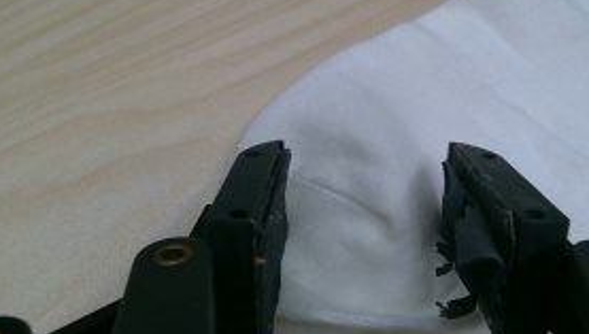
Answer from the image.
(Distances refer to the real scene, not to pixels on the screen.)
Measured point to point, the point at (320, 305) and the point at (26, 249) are 69 millimetres apart.
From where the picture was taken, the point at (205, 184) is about 119 millimetres away.
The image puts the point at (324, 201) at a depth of 96 millimetres.
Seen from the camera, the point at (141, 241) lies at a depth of 111 millimetres.
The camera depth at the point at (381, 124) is 103 millimetres.
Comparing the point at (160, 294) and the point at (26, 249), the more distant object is the point at (26, 249).
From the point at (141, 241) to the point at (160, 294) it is 54 millimetres.
